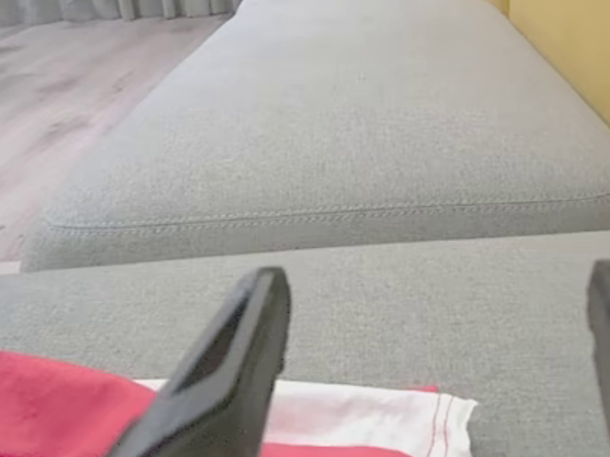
Operator: Depth-wise, which is further back, the surface at 12,17 or the surface at 356,309?
Robot: That would be the surface at 12,17.
Operator: Work out how far the surface at 473,88 is from the camera's viewpoint. (in mm)
Robot: Its depth is about 802 millimetres.
Operator: depth from camera for the surface at 341,444
(in mm)
Robot: I'd say 262 millimetres.
Operator: What distance separates the surface at 606,176 from the camera? (in mm)
Robot: It's about 615 millimetres away.
Operator: Distance from the surface at 341,444 to the surface at 606,176? (in mm)
Robot: Roughly 447 millimetres in a straight line.
Operator: Can you tell how far the surface at 501,380 is from the camera? (in mm)
Robot: Looks like 305 millimetres.
